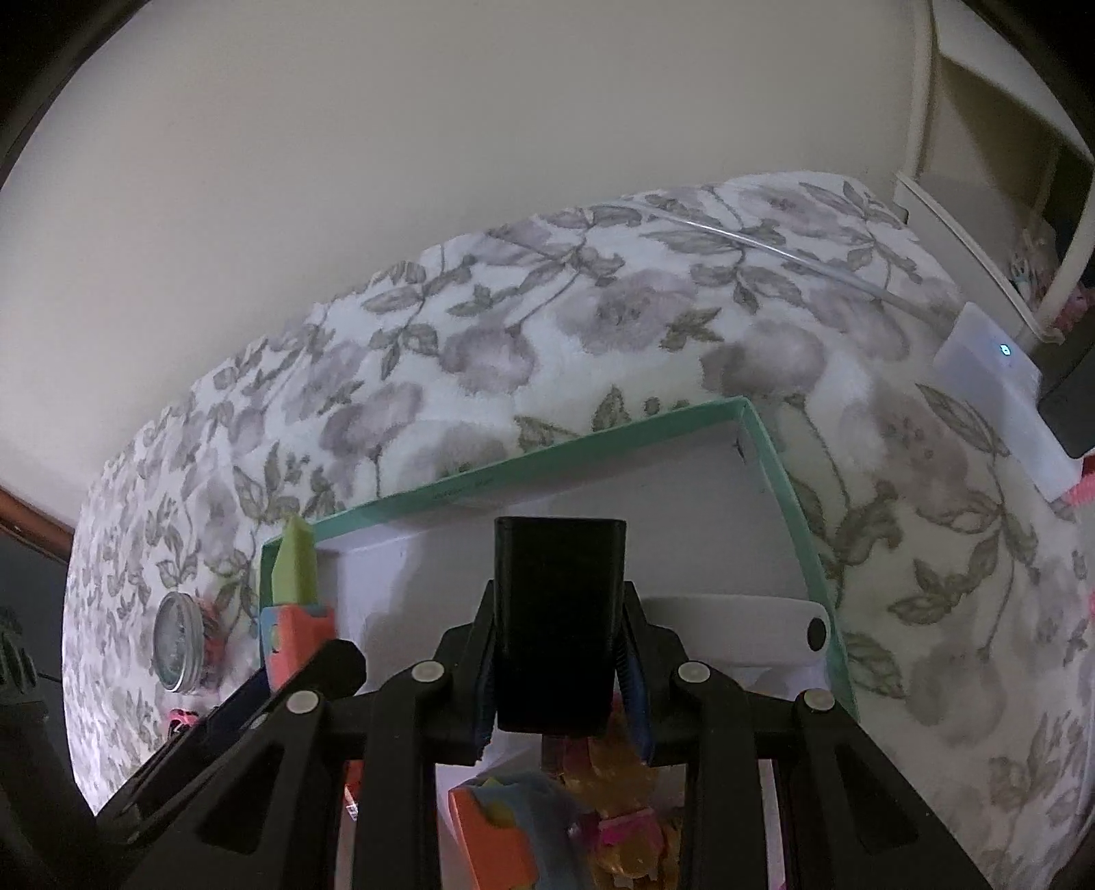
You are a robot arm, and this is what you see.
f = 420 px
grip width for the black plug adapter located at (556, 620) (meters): 0.028
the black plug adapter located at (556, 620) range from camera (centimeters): 8.9
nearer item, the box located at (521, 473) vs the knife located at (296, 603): knife
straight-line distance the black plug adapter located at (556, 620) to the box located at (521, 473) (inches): 3.2
